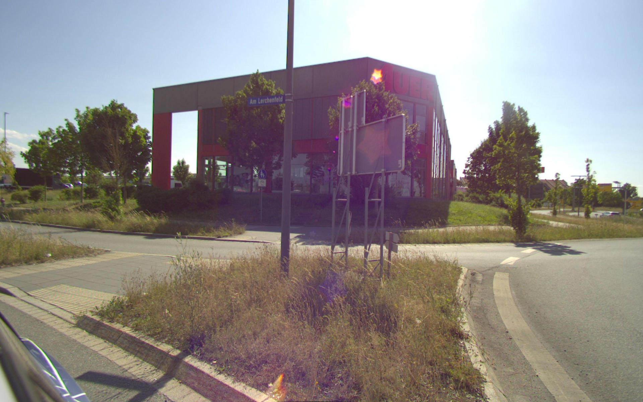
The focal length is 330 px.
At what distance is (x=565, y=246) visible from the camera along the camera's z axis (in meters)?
11.8

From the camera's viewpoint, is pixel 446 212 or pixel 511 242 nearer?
pixel 511 242

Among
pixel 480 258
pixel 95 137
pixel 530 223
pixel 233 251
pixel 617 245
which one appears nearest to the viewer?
pixel 480 258

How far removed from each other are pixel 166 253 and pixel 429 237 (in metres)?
9.26

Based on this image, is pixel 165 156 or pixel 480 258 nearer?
pixel 480 258

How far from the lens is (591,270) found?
23.9 ft

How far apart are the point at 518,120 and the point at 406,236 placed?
818 cm

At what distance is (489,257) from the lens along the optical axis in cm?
922

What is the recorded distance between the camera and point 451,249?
10.9 meters

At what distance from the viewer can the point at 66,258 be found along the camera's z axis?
798cm

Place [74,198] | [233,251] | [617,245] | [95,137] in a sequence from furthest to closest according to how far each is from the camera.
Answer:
[74,198] > [95,137] > [617,245] > [233,251]

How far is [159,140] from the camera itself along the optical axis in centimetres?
3498

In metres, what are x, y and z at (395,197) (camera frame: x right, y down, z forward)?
(5.62, -0.18, 23.86)

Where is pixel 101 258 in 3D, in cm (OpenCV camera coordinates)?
(-520, 138, 807)

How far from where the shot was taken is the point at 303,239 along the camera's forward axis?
13613 mm

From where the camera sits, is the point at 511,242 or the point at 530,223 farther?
the point at 530,223

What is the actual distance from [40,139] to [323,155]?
85.1ft

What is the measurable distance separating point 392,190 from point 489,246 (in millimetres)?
11328

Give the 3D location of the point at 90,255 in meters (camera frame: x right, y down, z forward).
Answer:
(-5.76, 1.37, 8.53)

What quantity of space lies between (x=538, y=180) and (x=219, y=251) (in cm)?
1378

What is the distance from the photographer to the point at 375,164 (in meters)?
5.97

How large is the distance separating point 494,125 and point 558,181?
2273 cm

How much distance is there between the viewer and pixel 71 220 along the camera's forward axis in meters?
17.0
